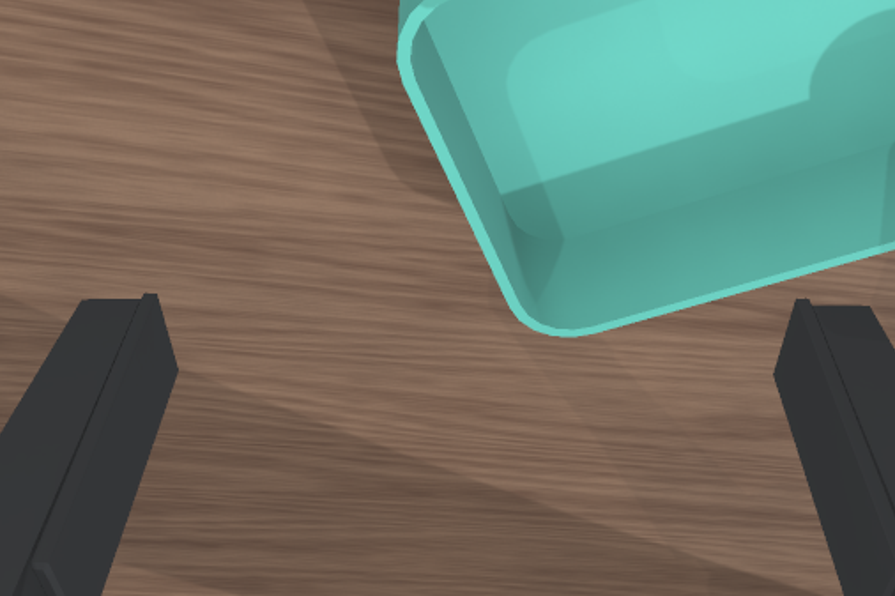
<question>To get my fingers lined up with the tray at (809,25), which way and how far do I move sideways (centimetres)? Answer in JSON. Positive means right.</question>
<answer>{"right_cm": 6.5}</answer>
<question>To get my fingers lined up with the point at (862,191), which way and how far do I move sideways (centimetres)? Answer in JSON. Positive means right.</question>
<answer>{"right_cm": 8.0}</answer>
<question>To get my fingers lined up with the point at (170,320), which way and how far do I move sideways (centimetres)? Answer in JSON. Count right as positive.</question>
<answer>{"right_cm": -7.6}</answer>
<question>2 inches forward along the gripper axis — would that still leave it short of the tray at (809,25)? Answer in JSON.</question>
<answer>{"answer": true}</answer>
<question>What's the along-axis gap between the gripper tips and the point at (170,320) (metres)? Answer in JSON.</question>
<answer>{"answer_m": 0.080}</answer>
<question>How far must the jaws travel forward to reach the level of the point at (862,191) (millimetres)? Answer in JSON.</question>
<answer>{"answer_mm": 73}</answer>
